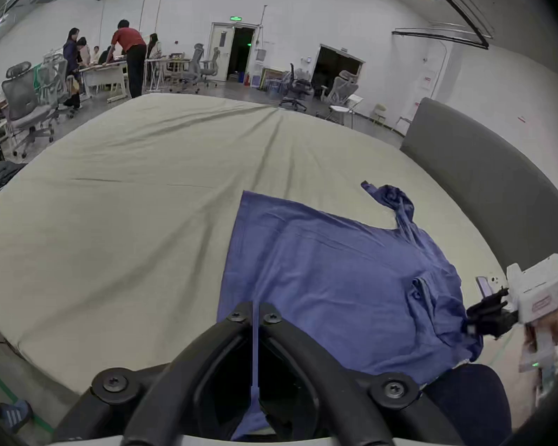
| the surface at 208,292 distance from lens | 24.7 cm |
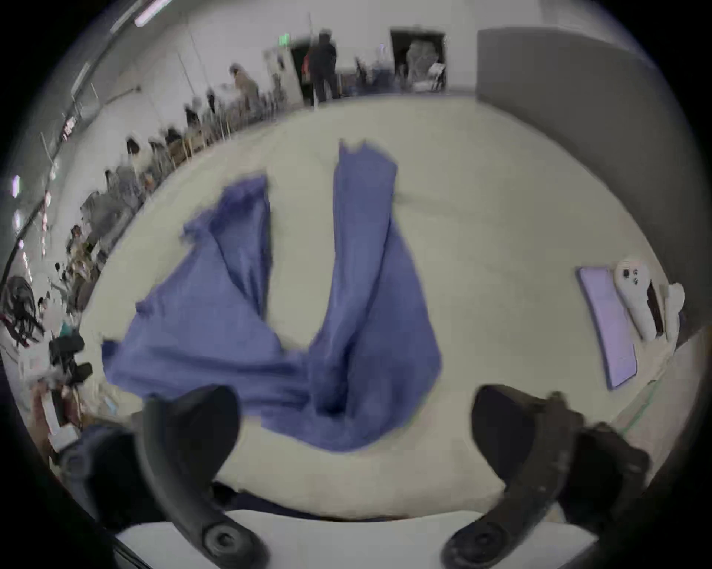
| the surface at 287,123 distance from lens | 83.3 cm |
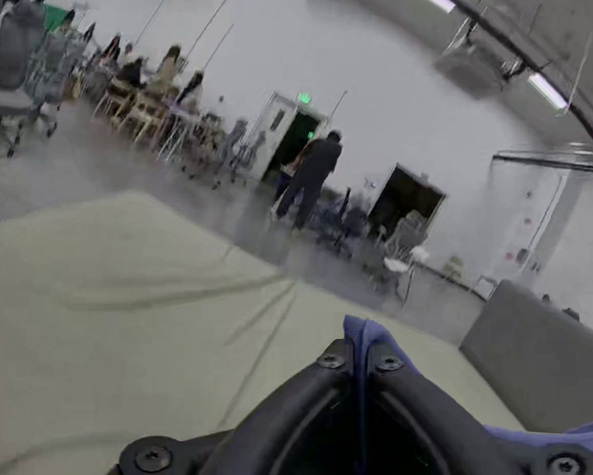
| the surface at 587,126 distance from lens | 255.4 cm |
